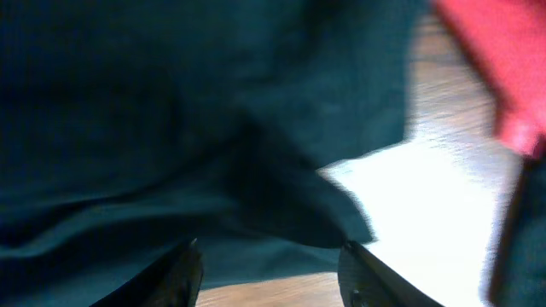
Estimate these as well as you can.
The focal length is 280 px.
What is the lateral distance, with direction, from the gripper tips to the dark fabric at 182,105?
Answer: Left 39 mm.
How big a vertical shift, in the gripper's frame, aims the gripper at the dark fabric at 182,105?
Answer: Up 39 mm.
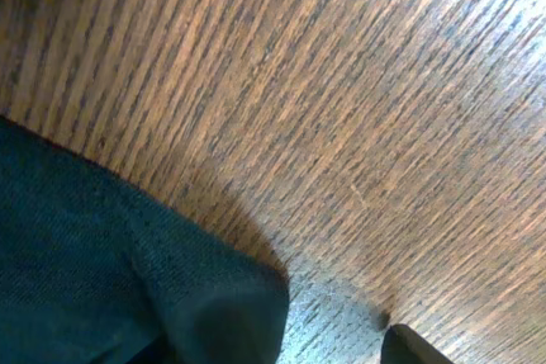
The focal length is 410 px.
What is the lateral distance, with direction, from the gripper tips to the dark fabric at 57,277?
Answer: Left 47 mm.
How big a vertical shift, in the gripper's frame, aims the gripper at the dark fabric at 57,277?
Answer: Up 21 mm.
